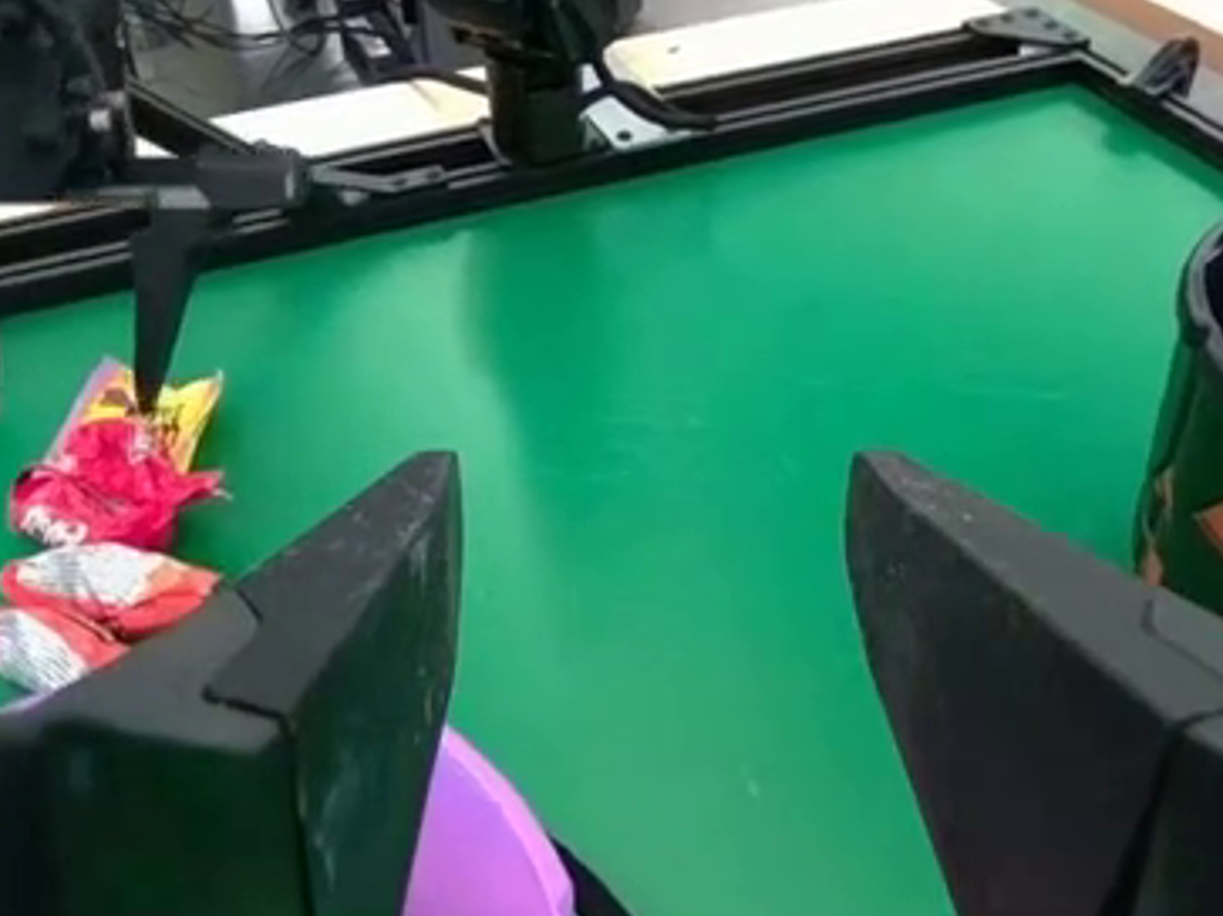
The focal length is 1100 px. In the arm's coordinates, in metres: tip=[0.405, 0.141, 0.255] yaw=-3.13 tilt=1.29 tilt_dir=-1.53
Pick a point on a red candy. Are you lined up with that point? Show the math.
Red candy: at (109, 486)
Going straight down, the gripper lands: below the picture
Gap right in the picture ≈ -0.216 m
Gap up in the picture ≈ 0.242 m
Picture right, in the arm's axes = (cos(yaw), sin(yaw)) = (cos(-3.13), sin(-3.13)) = (-1.000, -0.012)
Picture up, in the arm's axes = (-sin(yaw), cos(yaw)) = (0.012, -1.000)
Move = gap right × picture right + gap up × picture up = -0.216 × (-1.000, -0.012) + 0.242 × (0.012, -1.000) = (0.219, -0.239) m
Target = tip + move = (0.405, 0.141) + (0.219, -0.239) = (0.624, -0.098) m
Length of the move = √(0.219² + (-0.239)²) = 0.324 m
Lined up (within 0.02 m)? 0.324 ≥ 0.02, so no
